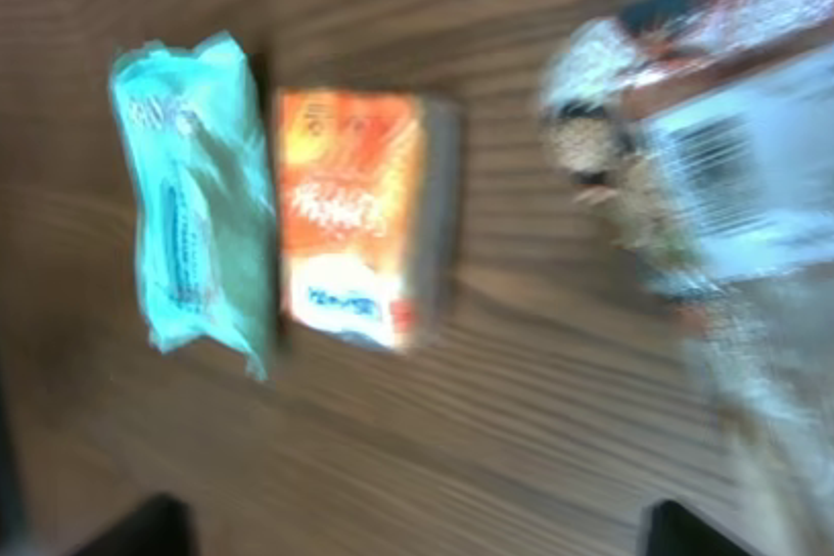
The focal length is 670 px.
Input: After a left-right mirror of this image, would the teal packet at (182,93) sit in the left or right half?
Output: right
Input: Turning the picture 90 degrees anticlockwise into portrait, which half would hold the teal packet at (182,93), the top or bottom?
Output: bottom
